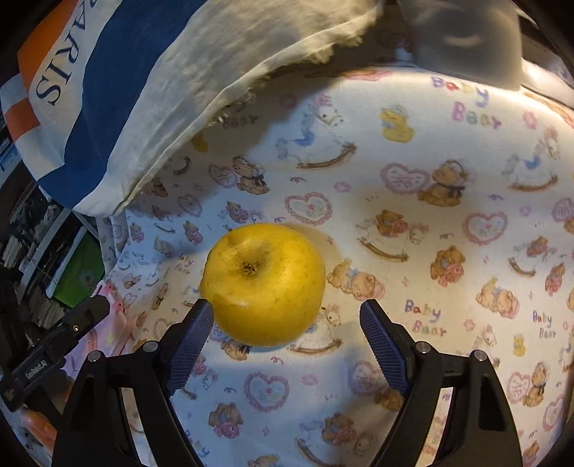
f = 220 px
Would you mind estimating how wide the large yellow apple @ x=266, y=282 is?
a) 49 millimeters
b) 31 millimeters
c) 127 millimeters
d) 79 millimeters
d)
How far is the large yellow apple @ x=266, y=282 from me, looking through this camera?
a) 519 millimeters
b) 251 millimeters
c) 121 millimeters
c)
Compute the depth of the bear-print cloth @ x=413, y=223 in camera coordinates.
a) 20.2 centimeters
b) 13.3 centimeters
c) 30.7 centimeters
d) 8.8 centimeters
b)
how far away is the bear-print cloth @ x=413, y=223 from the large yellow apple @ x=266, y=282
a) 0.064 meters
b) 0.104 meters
b)
